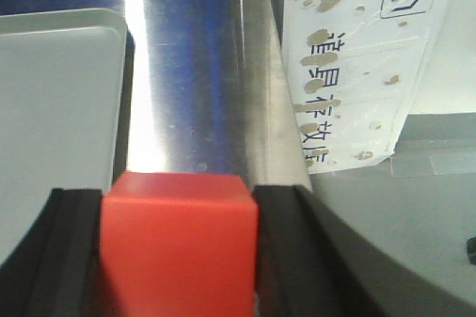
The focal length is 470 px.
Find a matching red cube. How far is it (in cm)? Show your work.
Location: (179, 254)
Edge pixels: (100, 252), (256, 252)
Size in the image = 256 - 100 = 156 px
True size ≈ 3.2 cm
Depth = focal length · true size / size in the image = 470 · 3.2 / 156 = 9.6 cm
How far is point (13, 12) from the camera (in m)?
0.484
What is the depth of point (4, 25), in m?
0.446
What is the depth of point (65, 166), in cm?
33.9
